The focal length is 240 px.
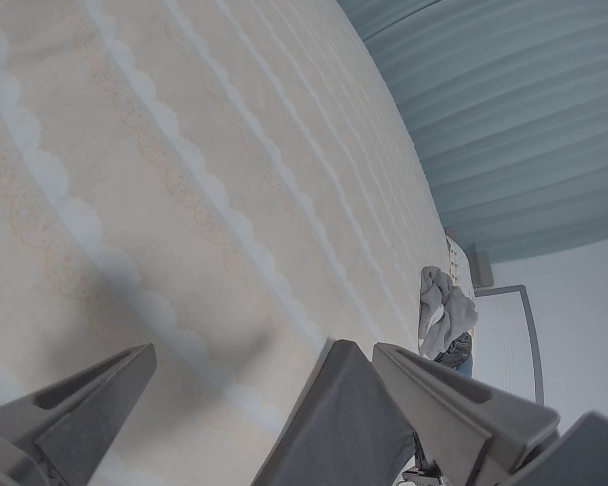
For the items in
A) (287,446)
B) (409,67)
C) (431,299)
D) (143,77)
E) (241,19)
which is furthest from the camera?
(409,67)

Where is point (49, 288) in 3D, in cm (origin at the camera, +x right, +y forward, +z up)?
(-10.5, 6.4, -2.0)

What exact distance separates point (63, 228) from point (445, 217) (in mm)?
1859

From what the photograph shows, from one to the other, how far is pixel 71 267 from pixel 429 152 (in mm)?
1614

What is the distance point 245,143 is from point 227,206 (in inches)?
2.28

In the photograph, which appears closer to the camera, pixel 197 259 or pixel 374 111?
pixel 197 259

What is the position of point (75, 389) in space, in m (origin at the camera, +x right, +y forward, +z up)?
(-0.061, 0.040, -0.042)

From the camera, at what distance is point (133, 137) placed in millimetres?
103

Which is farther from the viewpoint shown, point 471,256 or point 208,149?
point 471,256

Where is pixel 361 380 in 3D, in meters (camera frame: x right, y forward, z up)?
(0.059, 0.214, -0.133)

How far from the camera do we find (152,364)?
0.08 metres

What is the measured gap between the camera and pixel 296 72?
0.27 metres

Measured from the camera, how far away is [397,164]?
594 mm

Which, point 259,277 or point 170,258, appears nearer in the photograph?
point 170,258

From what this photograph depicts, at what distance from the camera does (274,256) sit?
176mm

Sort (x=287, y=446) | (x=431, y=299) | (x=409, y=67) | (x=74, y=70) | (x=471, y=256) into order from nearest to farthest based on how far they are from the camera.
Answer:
(x=74, y=70), (x=287, y=446), (x=431, y=299), (x=409, y=67), (x=471, y=256)

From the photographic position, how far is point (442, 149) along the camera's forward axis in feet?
4.18

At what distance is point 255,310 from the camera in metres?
0.15

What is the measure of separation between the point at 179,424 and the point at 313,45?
0.52 m

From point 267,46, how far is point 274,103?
0.09 meters

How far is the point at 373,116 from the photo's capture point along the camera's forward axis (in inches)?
20.18

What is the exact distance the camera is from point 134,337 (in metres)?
0.09

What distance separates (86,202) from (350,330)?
253 millimetres
